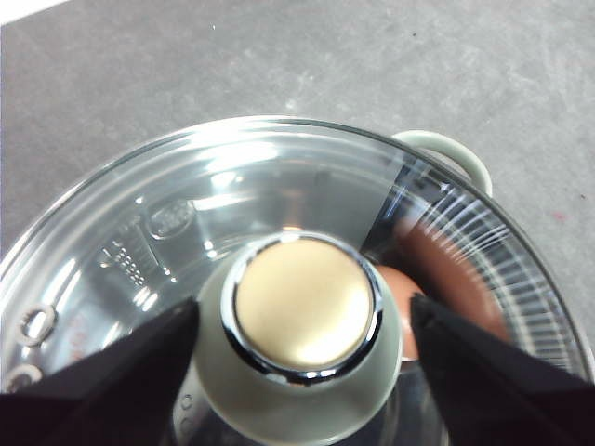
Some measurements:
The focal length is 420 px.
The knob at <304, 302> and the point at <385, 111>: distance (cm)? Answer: Roughly 34.7 centimetres in a straight line.
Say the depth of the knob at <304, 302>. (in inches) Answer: Looks like 4.7 inches.
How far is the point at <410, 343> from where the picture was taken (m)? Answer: Somewhere near 0.244 metres.
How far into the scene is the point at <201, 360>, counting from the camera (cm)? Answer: The camera is 12.9 centimetres from the point at <201, 360>.
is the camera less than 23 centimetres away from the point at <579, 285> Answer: no
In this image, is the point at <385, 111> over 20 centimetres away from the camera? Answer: yes
